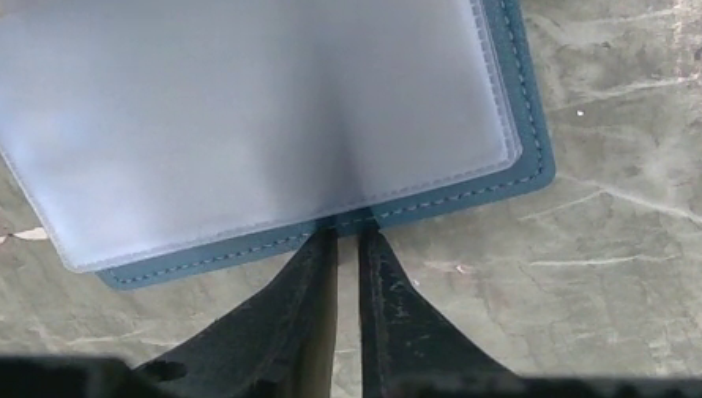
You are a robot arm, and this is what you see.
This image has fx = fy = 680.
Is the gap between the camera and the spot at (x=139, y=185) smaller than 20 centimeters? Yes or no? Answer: Yes.
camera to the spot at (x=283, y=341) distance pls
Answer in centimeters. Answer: 8.7 centimeters.
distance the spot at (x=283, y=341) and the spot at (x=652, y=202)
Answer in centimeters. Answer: 9.3 centimeters.
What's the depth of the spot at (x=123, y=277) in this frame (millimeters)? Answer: 160 millimeters.
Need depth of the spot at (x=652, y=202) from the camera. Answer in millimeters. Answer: 142 millimeters.
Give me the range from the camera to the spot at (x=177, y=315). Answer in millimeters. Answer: 168 millimeters.
